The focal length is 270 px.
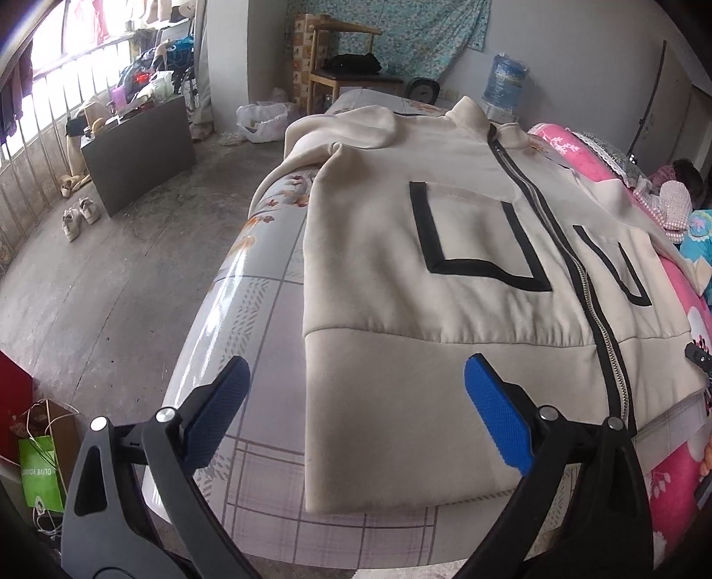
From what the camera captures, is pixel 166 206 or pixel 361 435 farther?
pixel 166 206

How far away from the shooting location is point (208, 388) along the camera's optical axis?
3.13 inches

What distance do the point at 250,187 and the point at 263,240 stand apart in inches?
40.30

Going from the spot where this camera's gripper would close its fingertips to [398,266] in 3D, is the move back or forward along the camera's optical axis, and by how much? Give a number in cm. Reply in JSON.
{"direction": "forward", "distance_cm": 5.6}

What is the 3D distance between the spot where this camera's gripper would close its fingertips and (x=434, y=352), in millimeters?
46

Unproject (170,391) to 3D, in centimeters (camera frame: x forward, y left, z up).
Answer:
(12.2, 10.9, -6.2)

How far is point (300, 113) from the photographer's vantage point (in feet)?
4.859

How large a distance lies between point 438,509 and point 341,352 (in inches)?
3.72

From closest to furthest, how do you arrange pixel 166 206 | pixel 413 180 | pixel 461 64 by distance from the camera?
pixel 413 180 → pixel 166 206 → pixel 461 64

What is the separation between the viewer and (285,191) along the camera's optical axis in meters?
0.236

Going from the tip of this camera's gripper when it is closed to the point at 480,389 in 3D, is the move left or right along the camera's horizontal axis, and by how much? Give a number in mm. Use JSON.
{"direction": "right", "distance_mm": 48}

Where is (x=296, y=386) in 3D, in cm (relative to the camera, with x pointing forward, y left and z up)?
(13.1, 3.2, -5.3)

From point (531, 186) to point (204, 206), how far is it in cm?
109.8

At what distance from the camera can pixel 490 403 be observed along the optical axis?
8.3cm

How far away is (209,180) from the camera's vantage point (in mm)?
1075

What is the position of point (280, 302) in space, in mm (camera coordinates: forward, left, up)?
(161, 47, -11)

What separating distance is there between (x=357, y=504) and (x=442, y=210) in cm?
22.9

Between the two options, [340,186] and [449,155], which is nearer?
[340,186]

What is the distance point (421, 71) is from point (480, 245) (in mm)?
1955

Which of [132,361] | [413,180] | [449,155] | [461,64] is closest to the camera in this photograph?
[413,180]

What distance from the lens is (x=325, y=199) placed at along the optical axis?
0.207 m

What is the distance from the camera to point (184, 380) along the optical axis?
0.410 ft

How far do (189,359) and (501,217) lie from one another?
29.3 cm

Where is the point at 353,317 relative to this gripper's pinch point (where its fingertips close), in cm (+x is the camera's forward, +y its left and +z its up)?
(1.2, 0.2, 1.7)

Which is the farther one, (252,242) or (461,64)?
(461,64)

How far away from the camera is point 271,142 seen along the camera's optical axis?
134.9 cm

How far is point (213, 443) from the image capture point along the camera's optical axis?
0.069m
